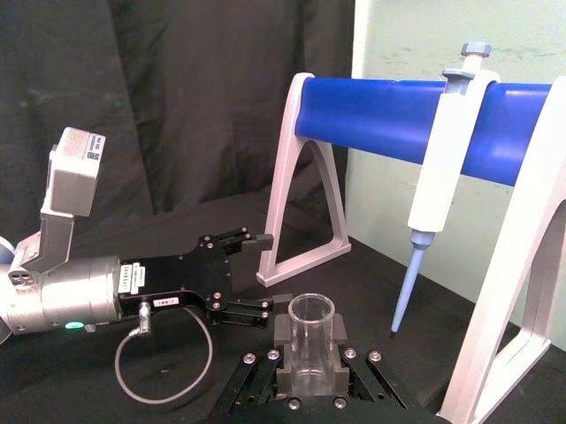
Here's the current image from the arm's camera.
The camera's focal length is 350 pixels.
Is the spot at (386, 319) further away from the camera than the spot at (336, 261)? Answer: no
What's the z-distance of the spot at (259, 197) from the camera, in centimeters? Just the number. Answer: 80.8
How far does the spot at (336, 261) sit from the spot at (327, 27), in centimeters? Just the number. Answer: 53.7
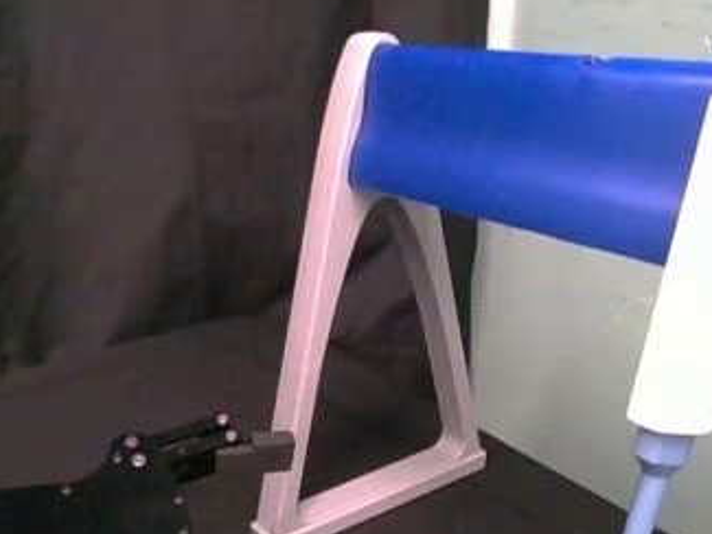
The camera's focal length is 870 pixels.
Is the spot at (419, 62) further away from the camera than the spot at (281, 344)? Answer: no
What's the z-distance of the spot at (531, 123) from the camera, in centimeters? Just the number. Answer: 36.1
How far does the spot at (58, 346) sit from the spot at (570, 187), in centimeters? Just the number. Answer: 54.8
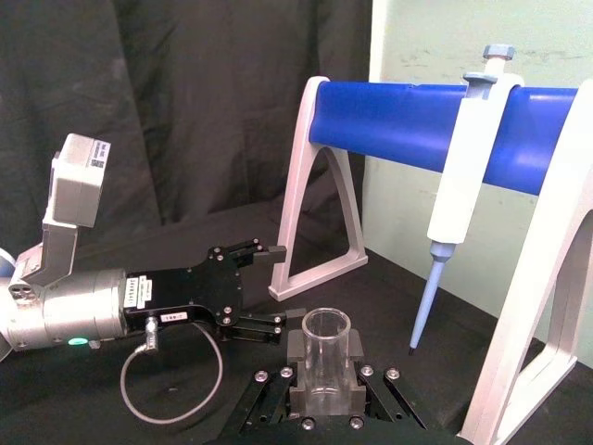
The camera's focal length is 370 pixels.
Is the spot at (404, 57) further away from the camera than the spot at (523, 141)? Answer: yes
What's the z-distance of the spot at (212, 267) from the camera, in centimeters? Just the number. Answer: 33.8
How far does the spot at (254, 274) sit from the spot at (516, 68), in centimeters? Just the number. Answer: 56.4
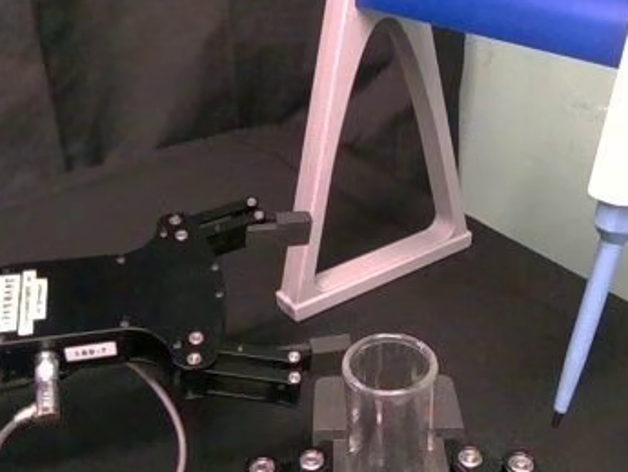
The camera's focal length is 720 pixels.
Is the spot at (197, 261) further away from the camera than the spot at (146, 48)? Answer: no
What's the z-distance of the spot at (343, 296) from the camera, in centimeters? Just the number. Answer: 52.2
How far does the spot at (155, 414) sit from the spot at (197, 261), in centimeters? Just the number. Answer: 13.4
